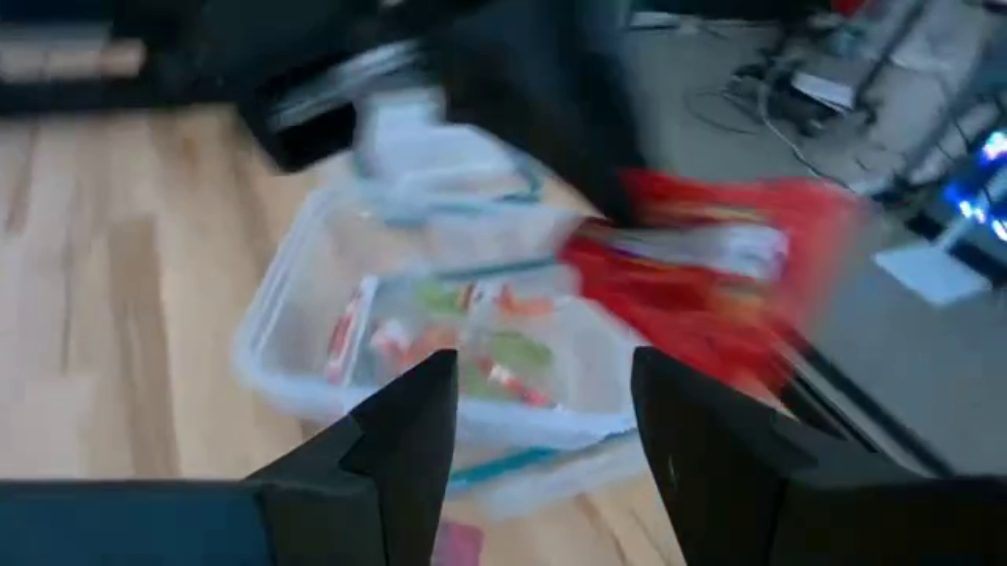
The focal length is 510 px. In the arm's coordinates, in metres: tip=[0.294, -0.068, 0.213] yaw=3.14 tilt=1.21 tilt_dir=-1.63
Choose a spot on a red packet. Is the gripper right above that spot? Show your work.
Red packet: at (710, 275)
Spot straight below the gripper: below the image
Error right in the image ≈ 0.048 m
Error up in the image ≈ 0.037 m
Image right, in the arm's axes = (cos(yaw), sin(yaw)) = (cos(3.14), sin(3.14)) = (-1.000, 0.002)
Image up, in the arm's axes = (-sin(yaw), cos(yaw)) = (-0.002, -1.000)
Move = error right × image right + error up × image up = 0.048 × (-1.000, 0.002) + 0.037 × (-0.002, -1.000) = (-0.048, -0.037) m
New position = tip + move = (0.294, -0.068) + (-0.048, -0.037) = (0.246, -0.105) m
Distance to move = √((-0.048)² + (-0.037)²) = 0.061 m
Lined up (within 0.02 m)? 0.061 ≥ 0.02, so no
